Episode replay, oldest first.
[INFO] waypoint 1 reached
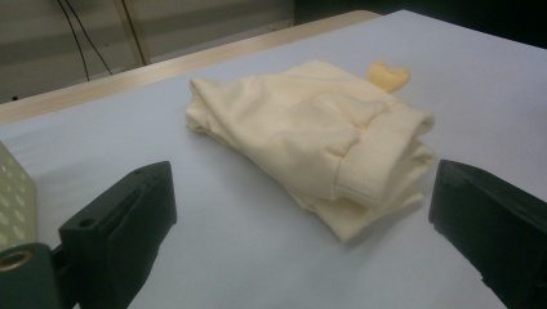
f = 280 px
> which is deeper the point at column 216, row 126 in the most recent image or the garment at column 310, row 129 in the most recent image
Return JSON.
{"result": "point at column 216, row 126 in the most recent image"}
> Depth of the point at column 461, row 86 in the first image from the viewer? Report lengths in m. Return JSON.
{"result_m": 0.332}
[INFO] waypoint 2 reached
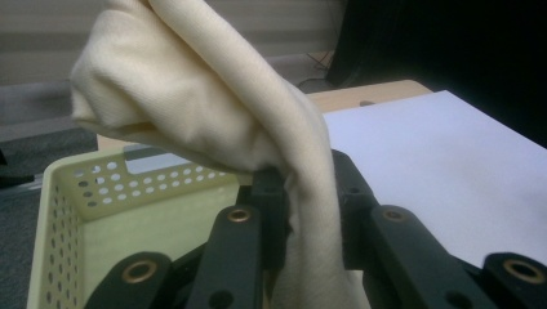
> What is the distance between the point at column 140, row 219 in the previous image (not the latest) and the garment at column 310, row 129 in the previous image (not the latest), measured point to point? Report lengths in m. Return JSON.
{"result_m": 0.137}
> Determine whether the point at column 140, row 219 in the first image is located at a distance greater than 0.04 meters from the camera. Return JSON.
{"result": true}
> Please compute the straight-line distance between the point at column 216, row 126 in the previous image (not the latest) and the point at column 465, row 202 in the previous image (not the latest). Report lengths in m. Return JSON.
{"result_m": 0.191}
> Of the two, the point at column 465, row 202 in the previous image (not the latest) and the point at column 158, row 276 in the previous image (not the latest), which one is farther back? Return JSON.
{"result": "point at column 158, row 276 in the previous image (not the latest)"}
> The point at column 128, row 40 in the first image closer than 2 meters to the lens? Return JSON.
{"result": true}
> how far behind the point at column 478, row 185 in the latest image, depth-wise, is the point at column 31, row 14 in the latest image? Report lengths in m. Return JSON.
{"result_m": 0.563}
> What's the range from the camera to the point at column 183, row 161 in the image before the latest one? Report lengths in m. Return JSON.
{"result_m": 0.245}
